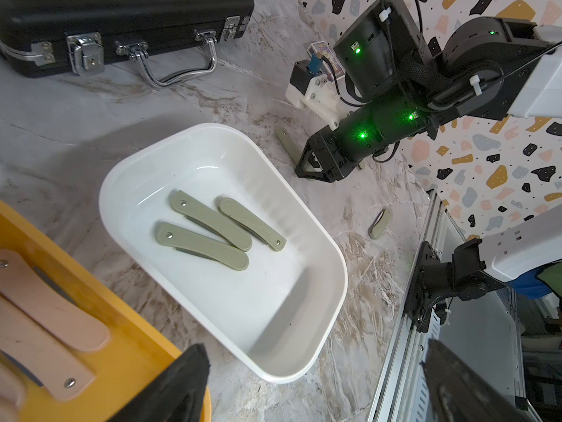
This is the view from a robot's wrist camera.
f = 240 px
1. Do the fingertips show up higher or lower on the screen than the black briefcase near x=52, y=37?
Lower.
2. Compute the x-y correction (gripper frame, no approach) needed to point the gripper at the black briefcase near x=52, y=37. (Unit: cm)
Left: 22.2 cm, up: 12.6 cm.
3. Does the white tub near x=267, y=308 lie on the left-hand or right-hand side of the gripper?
Left.
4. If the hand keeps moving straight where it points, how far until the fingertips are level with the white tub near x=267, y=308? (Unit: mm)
About 149 mm.
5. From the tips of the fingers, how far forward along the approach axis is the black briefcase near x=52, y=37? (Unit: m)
About 0.181 m.
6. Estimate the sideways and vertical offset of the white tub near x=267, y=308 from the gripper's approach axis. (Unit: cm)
Left: 5.9 cm, down: 13.3 cm.
